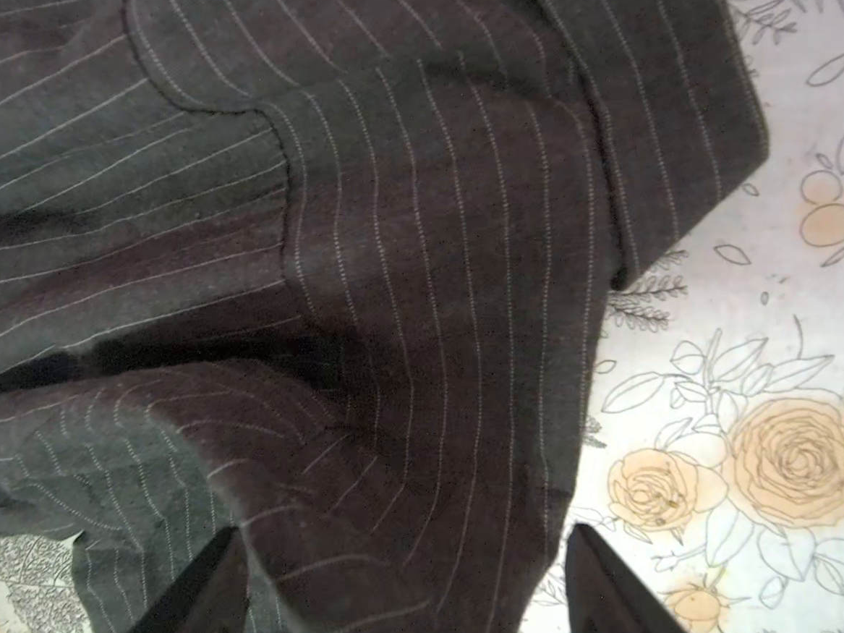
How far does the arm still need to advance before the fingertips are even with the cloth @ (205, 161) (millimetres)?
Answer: 107mm
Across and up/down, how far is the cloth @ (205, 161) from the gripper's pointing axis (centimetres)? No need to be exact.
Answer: left: 7cm, up: 5cm
